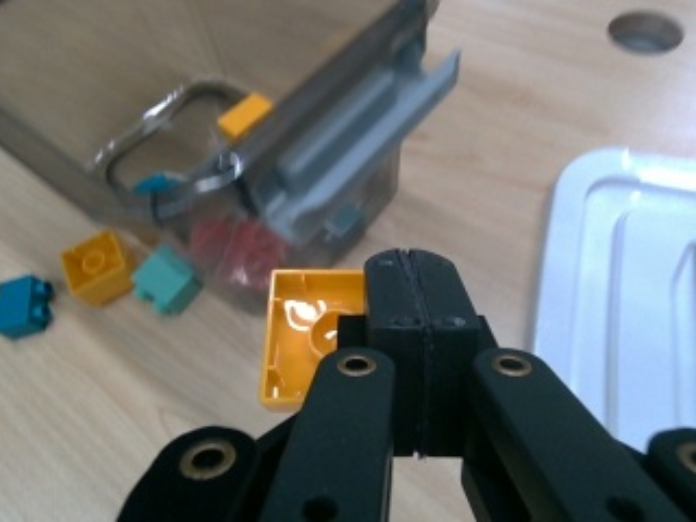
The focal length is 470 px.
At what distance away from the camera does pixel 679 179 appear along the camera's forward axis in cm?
25.3

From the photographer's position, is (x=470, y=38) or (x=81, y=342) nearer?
(x=81, y=342)

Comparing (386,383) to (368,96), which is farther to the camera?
(368,96)

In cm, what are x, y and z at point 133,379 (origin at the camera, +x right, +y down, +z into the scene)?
(-11.2, 6.2, 25.2)

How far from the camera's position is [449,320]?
80 millimetres

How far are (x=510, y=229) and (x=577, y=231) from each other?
35mm

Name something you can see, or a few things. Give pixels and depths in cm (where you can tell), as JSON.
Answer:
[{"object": "orange brick", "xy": [296, 318], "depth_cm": 11.4}, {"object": "clear plastic bin", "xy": [342, 98]}, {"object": "white lid", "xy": [690, 270], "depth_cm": 22.8}, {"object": "blue brick", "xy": [22, 307], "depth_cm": 26.7}, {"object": "teal brick", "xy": [166, 279], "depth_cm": 26.2}]

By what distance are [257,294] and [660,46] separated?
1.079 feet

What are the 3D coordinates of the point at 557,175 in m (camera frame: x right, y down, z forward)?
(0.125, -0.051, 0.276)

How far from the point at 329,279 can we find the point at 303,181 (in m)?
0.054

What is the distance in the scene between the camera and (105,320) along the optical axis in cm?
27.2

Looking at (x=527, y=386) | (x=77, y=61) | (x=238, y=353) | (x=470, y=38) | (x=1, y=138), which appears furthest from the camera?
(x=470, y=38)

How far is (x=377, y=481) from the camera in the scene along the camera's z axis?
0.164 ft

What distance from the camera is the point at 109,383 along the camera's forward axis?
252 mm

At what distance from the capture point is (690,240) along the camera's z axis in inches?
9.36

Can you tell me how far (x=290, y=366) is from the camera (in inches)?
4.19

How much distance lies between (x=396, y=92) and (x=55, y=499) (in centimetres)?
24.1

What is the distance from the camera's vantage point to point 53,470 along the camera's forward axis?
234 millimetres
